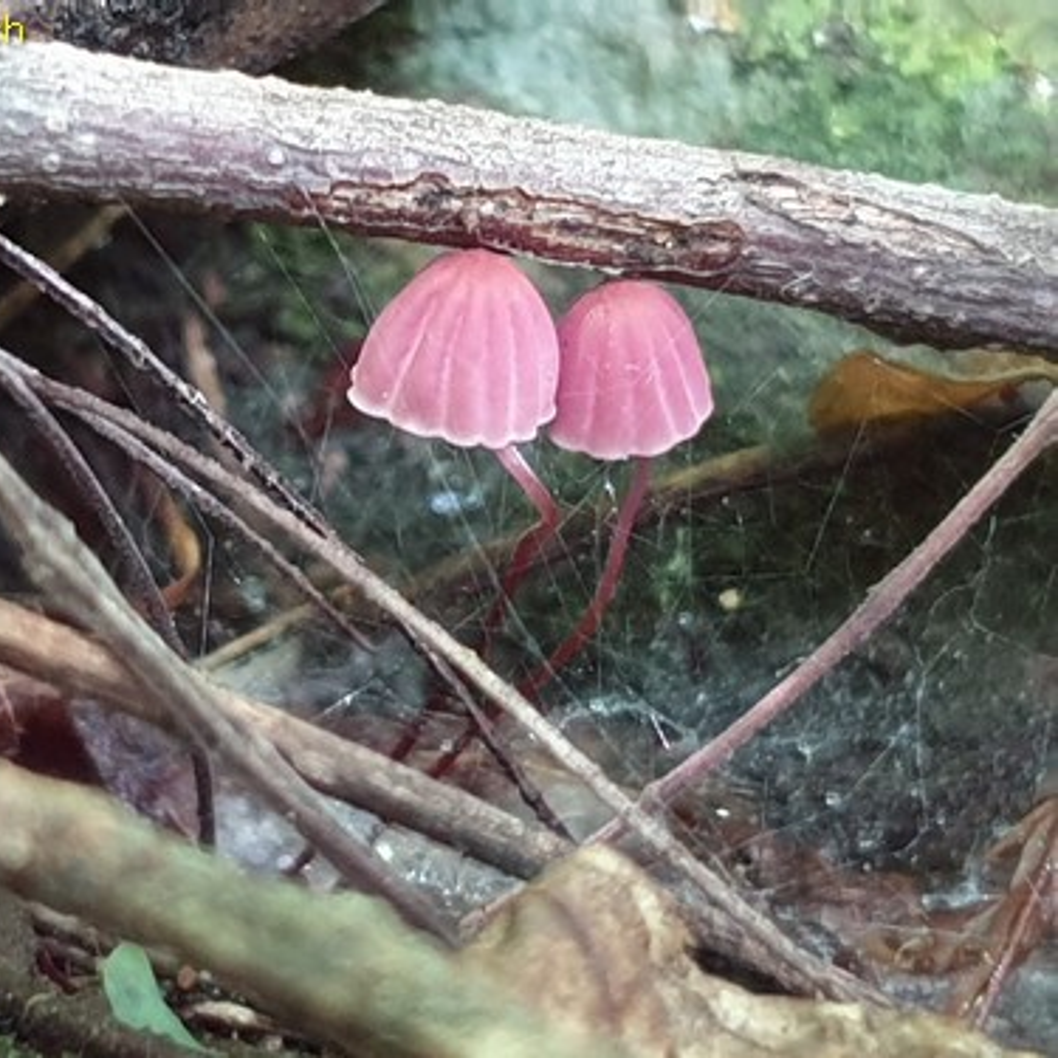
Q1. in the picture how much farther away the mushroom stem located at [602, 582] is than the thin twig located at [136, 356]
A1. 1.2 inches

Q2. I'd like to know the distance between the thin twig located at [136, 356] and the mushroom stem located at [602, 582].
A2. 2.0 inches

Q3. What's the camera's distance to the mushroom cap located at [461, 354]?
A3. 8.0 inches

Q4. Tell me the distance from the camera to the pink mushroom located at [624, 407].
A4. 8.2 inches

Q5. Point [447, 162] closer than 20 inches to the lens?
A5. yes

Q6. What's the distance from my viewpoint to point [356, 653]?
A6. 8.8 inches

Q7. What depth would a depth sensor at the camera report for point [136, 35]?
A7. 8.6 inches

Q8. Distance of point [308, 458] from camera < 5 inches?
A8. no

